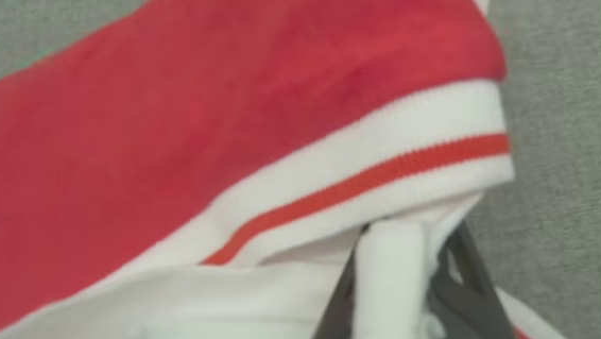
| camera depth of pixel (528, 263) (cm) | 13.9 |
| camera depth of pixel (529, 85) (cm) | 15.9 |
| camera depth of pixel (82, 71) (cm) | 18.7 |
| camera depth of pixel (4, 258) (cm) | 16.8 |
| camera depth of pixel (544, 247) (cm) | 14.0 |
